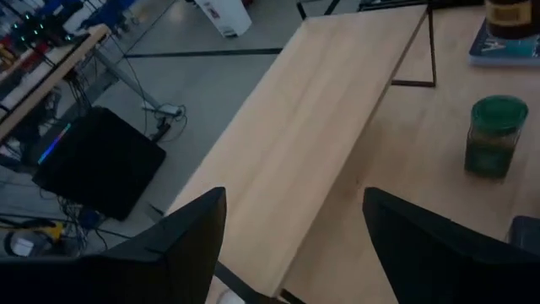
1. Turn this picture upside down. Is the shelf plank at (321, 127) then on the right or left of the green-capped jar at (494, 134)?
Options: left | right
right
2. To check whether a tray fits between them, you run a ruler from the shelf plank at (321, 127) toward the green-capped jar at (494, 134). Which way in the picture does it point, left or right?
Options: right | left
right
